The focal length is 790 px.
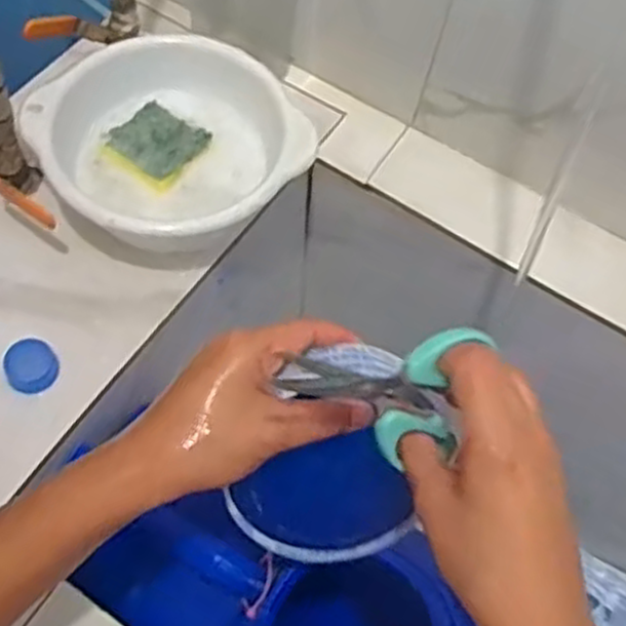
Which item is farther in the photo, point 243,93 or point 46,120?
point 243,93

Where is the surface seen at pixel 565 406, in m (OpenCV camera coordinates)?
(0.297, 0.110, 0.957)

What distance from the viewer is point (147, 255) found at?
24.72 inches

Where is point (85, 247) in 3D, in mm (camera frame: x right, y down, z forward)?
(-200, -57, 677)

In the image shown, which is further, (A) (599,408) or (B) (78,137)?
(A) (599,408)

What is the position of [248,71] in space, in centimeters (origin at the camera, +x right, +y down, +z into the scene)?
(-5.6, -21.0, 66.9)

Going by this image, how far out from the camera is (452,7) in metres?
0.62

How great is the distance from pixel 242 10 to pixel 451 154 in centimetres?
24.3

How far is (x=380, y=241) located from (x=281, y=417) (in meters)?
0.38

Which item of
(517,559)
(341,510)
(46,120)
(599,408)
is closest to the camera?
(517,559)

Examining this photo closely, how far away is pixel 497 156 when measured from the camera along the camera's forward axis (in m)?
0.71

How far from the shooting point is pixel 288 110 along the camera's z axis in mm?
639

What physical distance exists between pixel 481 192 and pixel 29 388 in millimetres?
420

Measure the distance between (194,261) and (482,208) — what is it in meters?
0.26

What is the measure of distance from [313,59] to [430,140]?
0.14 m

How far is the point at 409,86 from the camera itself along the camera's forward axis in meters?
0.71

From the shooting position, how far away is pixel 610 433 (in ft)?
3.09

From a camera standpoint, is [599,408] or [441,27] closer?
[441,27]

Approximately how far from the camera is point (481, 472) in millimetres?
328

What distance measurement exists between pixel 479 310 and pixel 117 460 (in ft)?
1.45

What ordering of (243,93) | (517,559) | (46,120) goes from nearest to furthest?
(517,559)
(46,120)
(243,93)

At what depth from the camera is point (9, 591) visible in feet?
1.17

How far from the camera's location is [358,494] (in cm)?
43.0
